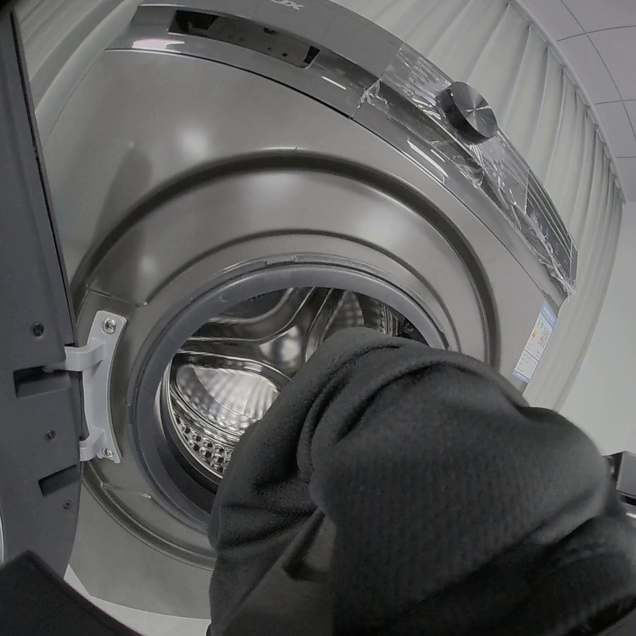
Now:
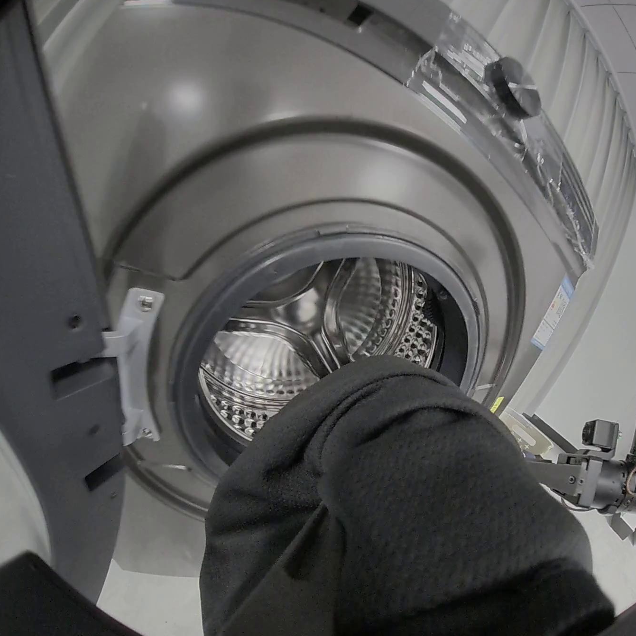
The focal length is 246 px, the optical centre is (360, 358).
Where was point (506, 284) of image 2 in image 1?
[478, 313]
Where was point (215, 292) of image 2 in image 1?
[172, 318]
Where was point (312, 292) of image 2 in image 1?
[294, 331]
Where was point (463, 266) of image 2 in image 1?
[426, 296]
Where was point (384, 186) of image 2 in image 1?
[337, 218]
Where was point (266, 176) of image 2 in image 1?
[223, 210]
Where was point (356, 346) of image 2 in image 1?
hidden
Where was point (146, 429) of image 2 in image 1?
[108, 450]
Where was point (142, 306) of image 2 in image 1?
[107, 327]
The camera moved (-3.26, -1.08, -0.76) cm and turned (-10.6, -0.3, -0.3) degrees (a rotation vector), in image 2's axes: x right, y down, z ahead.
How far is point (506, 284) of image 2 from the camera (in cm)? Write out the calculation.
In image 1: (478, 313)
Lens distortion: too large to triangulate
Estimated depth ≈ 24.3 cm
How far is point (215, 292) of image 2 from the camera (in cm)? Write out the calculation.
In image 1: (172, 318)
Lens distortion: too large to triangulate
Estimated depth ≈ 14.0 cm
